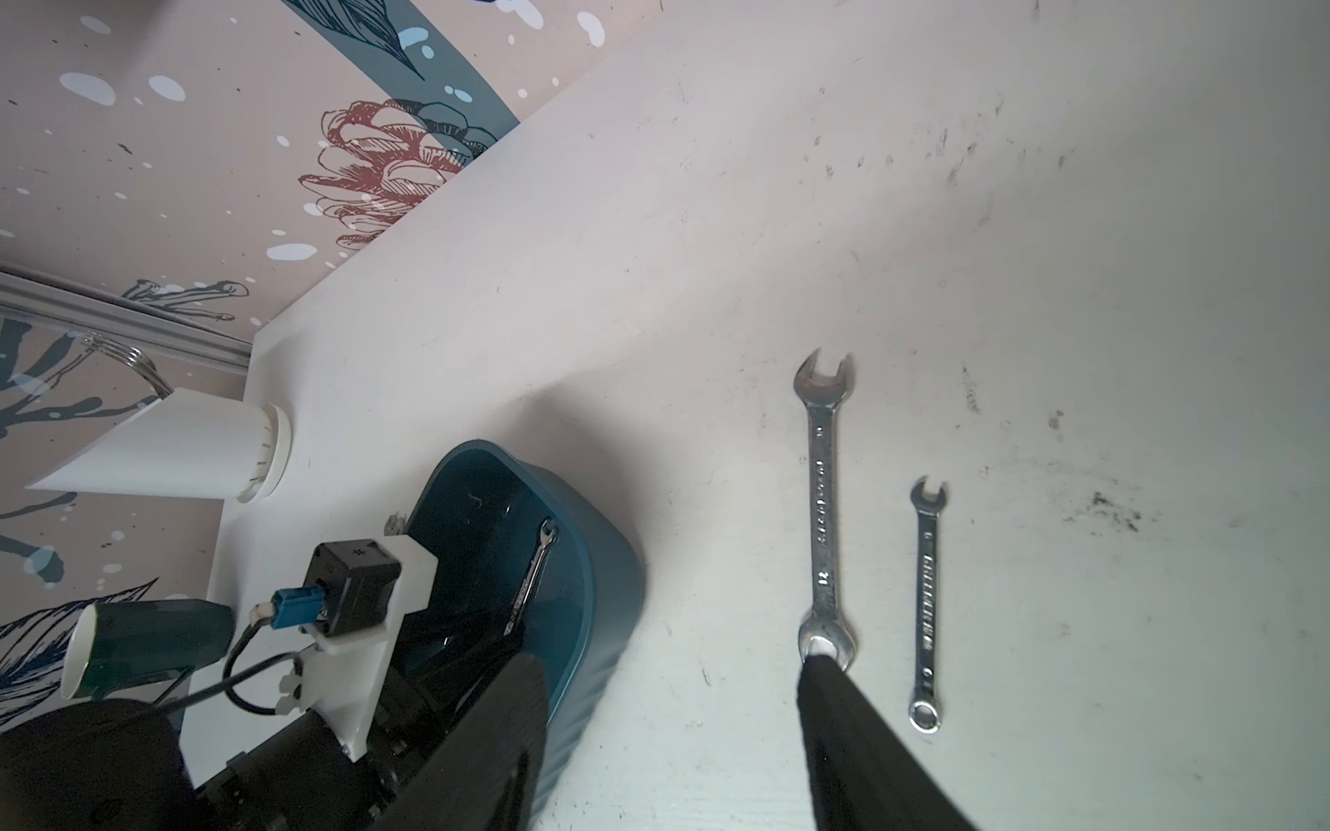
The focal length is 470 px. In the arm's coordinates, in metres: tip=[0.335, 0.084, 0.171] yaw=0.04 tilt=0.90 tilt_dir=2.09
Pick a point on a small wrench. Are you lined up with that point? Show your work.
Small wrench: at (925, 719)
Spot straight below the gripper: (833, 617)
Gap right in the picture ≈ 0.035 m
Gap up in the picture ≈ -0.037 m
Picture right, in the arm's axes = (cos(yaw), sin(yaw)) = (cos(0.04), sin(0.04)) = (0.999, 0.040)
Picture up, in the arm's axes = (-sin(yaw), cos(yaw)) = (-0.040, 0.999)
Move = gap right × picture right + gap up × picture up = 0.035 × (0.999, 0.040) + (-0.037) × (-0.040, 0.999) = (0.036, -0.036) m
Goal = tip + move = (0.335, 0.084) + (0.036, -0.036) = (0.371, 0.048) m
Length of the move = √(0.036² + (-0.036)²) = 0.051 m
Lined up (within 0.02 m)? 0.051 ≥ 0.02, so no
